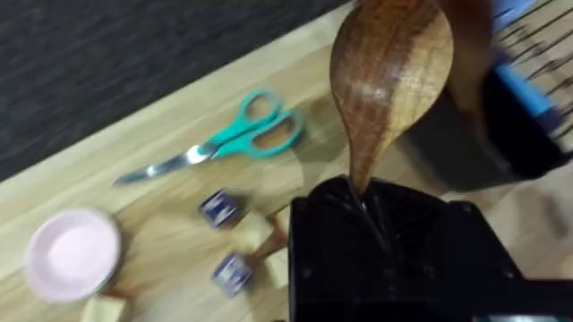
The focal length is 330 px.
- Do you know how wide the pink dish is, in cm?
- 8.5 cm
